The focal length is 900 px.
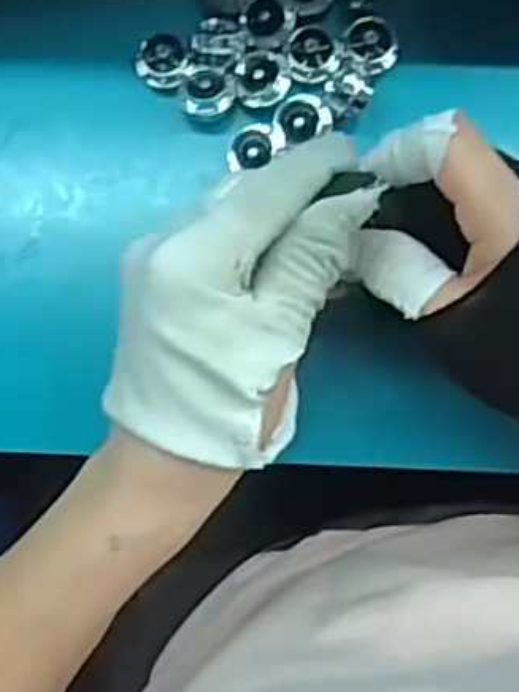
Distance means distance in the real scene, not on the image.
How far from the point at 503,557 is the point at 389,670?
0.331 feet

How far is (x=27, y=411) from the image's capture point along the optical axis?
1.283 feet

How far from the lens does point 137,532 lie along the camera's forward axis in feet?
1.00

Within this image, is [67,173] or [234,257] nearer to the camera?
[234,257]

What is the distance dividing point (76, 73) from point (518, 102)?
0.20 metres

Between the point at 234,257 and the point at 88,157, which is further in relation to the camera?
the point at 88,157

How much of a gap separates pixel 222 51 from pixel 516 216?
0.537 ft

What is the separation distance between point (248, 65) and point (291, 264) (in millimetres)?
123

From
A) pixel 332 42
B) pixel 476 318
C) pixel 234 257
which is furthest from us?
pixel 332 42

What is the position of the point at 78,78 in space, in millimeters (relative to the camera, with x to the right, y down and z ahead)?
(-81, -120, 398)

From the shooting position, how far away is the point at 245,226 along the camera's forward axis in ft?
0.98

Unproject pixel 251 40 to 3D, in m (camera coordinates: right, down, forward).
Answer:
(-0.004, -0.134, 0.388)

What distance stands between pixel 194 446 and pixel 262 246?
70mm

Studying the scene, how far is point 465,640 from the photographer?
321mm

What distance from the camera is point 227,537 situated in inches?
25.21

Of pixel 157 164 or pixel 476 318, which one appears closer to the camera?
pixel 476 318

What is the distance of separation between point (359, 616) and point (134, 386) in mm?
132

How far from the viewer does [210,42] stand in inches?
15.23

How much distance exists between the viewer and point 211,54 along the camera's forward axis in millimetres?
387

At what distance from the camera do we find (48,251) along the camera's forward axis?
1.290ft

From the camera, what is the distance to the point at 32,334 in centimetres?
39.3

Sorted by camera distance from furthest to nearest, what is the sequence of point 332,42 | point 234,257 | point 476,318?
point 332,42
point 476,318
point 234,257

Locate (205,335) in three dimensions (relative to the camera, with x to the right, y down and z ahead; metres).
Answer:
(-0.017, -0.004, 0.287)
